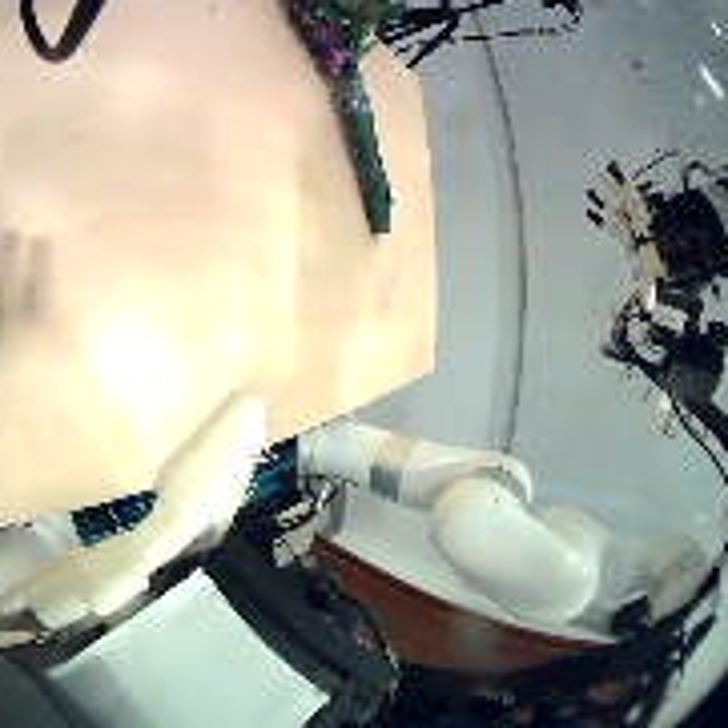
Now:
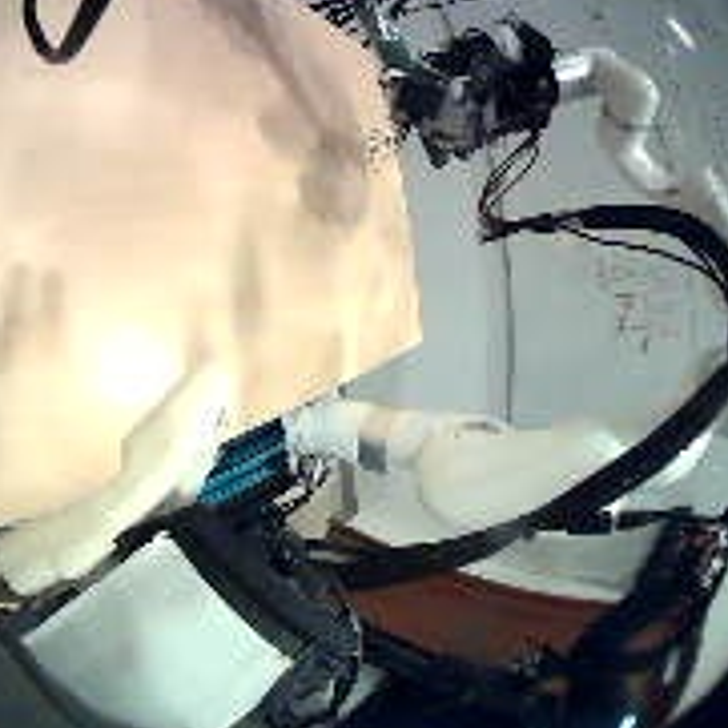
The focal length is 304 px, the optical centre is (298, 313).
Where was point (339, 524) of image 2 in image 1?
[325, 539]
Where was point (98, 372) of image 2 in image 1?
[112, 373]
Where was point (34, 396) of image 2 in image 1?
[39, 393]
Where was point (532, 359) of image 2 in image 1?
[537, 392]
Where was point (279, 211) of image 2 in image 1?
[311, 222]
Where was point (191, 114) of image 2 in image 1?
[232, 112]
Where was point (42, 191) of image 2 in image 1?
[70, 172]
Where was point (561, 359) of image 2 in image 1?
[565, 395]
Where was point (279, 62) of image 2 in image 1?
[326, 75]
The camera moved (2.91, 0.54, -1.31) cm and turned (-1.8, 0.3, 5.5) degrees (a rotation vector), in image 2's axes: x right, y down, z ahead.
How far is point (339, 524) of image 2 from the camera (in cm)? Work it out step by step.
Same point in image 1: (325, 539)
Lens distortion: too large to triangulate
Estimated depth: about 152.9 cm
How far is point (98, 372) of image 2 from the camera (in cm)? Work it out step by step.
Same point in image 1: (112, 373)
Lens distortion: too large to triangulate
Estimated depth: about 24.9 cm
